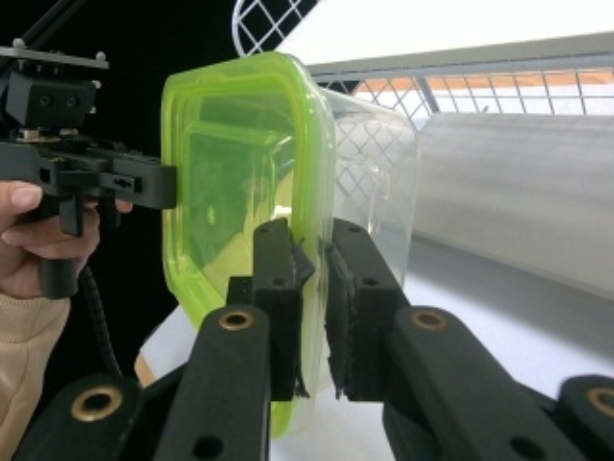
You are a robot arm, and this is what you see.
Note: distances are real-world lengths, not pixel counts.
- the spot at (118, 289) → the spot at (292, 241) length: 135 cm
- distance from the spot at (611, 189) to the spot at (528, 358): 14 cm
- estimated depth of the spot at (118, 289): 129 cm
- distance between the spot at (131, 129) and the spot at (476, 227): 100 cm
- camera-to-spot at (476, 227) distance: 37 cm
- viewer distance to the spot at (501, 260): 35 cm
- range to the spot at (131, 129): 110 cm
